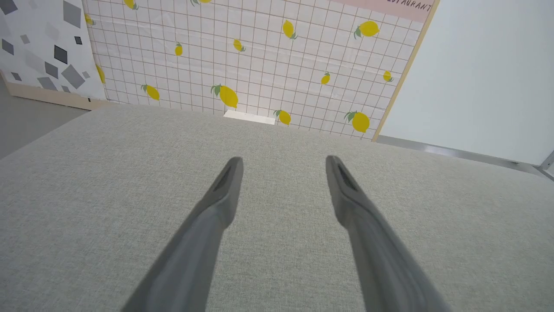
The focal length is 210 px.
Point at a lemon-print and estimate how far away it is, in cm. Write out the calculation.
Position in the image: (222, 90)
Edge pixels: (214, 85), (237, 104)
Span in pixels = √((237 − 214)² + (104 − 85)²) = 30 px
True span ≈ 12.3 cm
Distance = focal length × true span / span in pixels = 210 × 12.3 / 30 = 86.1 cm
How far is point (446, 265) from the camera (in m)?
0.212
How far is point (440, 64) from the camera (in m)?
0.931
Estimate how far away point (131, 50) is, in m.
0.855
